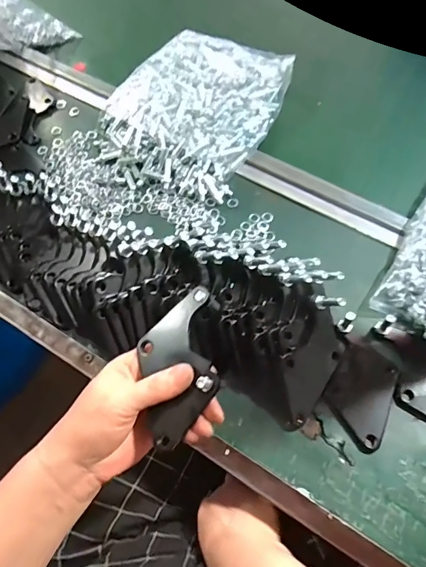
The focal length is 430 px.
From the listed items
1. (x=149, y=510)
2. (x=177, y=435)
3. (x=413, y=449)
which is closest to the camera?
(x=177, y=435)

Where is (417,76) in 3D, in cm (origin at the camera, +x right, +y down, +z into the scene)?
(29.6, -29.8, 62.7)

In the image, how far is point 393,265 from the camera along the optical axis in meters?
0.446

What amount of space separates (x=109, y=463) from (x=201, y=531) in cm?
14.7

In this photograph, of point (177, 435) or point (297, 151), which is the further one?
point (297, 151)

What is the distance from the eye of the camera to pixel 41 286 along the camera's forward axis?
446 mm

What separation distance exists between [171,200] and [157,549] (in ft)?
1.185

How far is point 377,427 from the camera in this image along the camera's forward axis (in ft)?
1.286

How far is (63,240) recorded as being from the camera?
18.28 inches

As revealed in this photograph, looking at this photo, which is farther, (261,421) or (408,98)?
(408,98)

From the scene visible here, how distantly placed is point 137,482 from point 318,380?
0.700 ft

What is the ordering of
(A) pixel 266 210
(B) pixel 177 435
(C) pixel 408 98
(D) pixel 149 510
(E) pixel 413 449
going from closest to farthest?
(B) pixel 177 435, (E) pixel 413 449, (D) pixel 149 510, (A) pixel 266 210, (C) pixel 408 98

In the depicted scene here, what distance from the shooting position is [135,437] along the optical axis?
32.3cm

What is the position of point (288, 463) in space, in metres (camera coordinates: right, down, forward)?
(0.067, 0.158, 0.383)

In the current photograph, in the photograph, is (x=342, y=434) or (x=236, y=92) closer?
(x=342, y=434)

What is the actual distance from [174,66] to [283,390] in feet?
1.454

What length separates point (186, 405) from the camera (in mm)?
309

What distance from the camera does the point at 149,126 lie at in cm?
53.4

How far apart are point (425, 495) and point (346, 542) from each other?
0.079 meters

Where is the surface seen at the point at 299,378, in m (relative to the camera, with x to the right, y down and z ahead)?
(0.078, 0.086, 0.393)

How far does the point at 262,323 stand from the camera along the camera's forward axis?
0.400 meters

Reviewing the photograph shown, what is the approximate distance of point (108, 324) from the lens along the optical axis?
1.373 feet

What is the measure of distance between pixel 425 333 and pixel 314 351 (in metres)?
0.113
